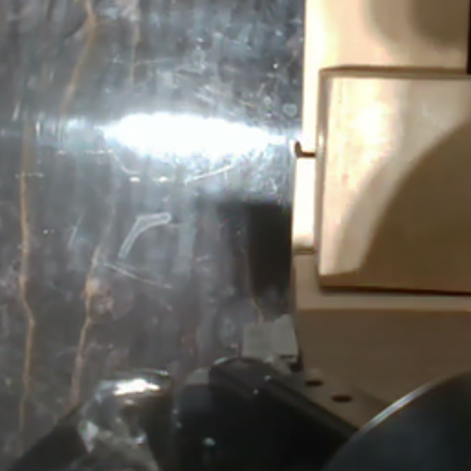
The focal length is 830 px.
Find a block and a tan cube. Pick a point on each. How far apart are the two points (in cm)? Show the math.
Block: at (424, 132), depth: about 19.5 cm
Tan cube: at (378, 24), depth: about 24.0 cm
Gap across the image: about 3.2 cm
Depth gap = 24.0 - 19.5 = 4.5 cm
Total distance = sqrt(gap across the image^2 + depth gap^2) = sqrt(3.2^2 + 4.5^2) = 5.5 cm
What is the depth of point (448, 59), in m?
0.24
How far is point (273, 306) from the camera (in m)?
0.30
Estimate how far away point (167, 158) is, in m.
0.29
